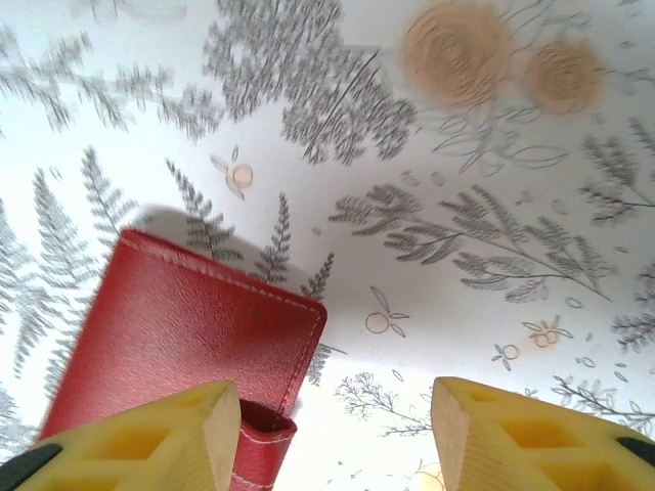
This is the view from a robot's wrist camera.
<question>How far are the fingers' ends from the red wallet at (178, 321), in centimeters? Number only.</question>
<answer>7.1</answer>
